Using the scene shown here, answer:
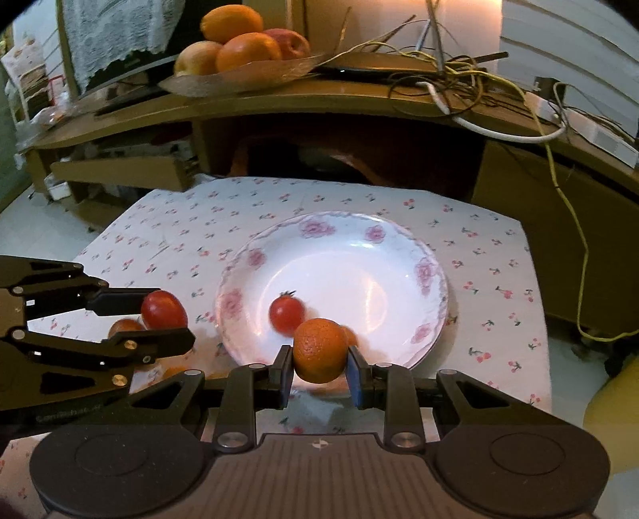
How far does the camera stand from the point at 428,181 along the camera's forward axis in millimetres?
410

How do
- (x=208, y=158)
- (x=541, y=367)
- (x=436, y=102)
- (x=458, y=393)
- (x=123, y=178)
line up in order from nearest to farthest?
(x=458, y=393)
(x=541, y=367)
(x=436, y=102)
(x=208, y=158)
(x=123, y=178)

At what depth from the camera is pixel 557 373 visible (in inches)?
17.39

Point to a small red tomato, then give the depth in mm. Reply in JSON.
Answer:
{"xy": [286, 315], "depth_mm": 214}

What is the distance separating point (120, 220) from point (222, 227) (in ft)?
0.652

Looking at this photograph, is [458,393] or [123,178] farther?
[123,178]

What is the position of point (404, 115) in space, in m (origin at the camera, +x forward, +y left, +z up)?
(0.281, -0.090, 0.183)

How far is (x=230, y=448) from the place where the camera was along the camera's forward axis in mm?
53

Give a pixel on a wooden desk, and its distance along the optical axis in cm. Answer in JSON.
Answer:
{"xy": [279, 104], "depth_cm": 30.8}

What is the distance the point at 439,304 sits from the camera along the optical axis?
20.4cm

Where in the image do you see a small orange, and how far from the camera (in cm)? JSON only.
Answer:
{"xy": [319, 349], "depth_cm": 12.8}

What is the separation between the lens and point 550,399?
166 millimetres

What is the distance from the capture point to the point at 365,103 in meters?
0.285

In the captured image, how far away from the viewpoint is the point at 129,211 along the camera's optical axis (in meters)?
0.388

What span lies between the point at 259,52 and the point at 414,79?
21.2 centimetres

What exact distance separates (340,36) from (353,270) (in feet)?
1.744

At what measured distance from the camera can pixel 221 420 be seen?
6.2cm

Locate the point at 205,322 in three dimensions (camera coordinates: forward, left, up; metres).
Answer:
(0.248, 0.103, -0.037)

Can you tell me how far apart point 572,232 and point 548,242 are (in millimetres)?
40

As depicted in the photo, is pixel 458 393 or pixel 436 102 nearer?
pixel 458 393
